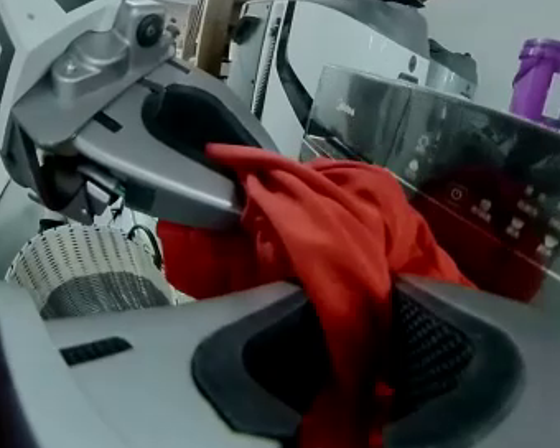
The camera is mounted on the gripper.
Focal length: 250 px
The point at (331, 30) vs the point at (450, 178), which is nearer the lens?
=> The point at (450, 178)
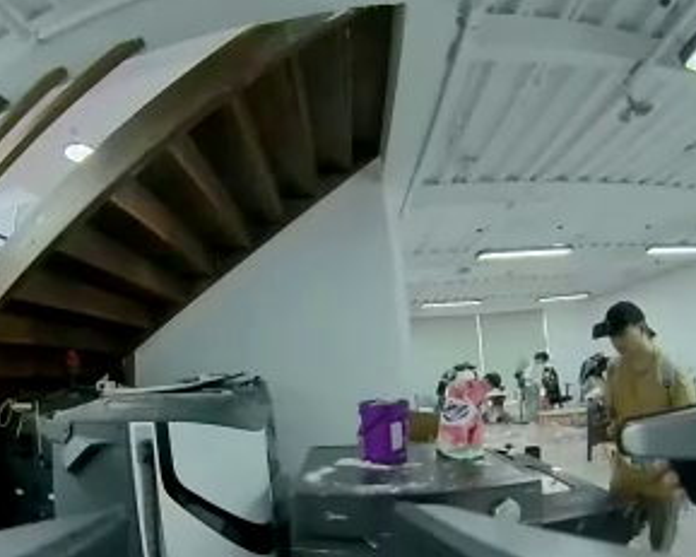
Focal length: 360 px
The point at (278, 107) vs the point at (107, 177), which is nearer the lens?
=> The point at (107, 177)
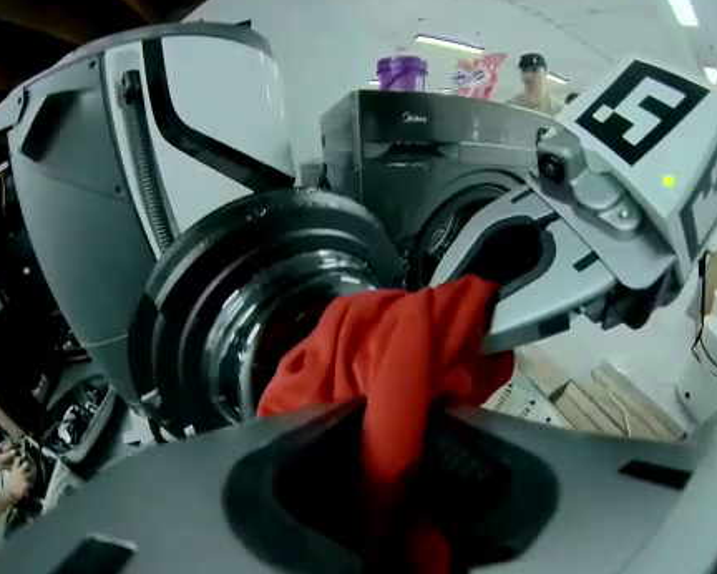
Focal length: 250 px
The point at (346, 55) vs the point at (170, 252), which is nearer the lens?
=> The point at (170, 252)
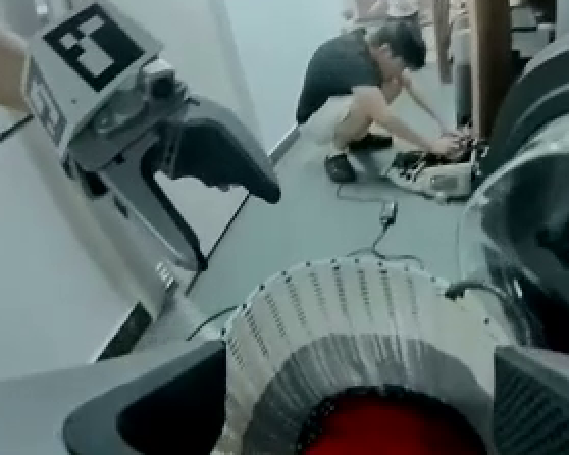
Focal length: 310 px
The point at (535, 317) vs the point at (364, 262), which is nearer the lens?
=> The point at (535, 317)
